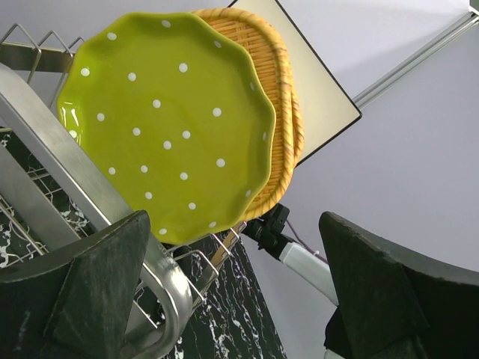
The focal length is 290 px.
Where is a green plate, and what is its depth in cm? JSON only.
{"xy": [163, 102], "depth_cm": 25.4}
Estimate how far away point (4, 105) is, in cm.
13.6
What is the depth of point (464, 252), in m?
0.709
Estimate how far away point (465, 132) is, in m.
0.762
